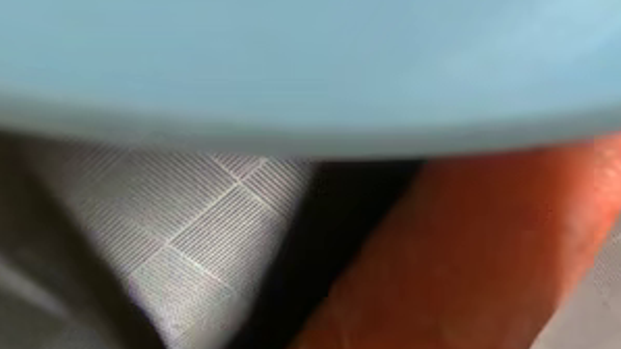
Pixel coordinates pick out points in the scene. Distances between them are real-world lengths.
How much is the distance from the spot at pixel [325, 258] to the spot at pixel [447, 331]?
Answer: 21 millimetres
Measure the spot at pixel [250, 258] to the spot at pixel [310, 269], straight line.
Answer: 9 millimetres
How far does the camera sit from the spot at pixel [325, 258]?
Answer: 93 millimetres
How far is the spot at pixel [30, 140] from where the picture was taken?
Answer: 74 millimetres
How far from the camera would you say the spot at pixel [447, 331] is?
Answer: 79 millimetres
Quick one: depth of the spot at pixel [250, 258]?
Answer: 90 millimetres
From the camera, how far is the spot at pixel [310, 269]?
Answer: 94 millimetres
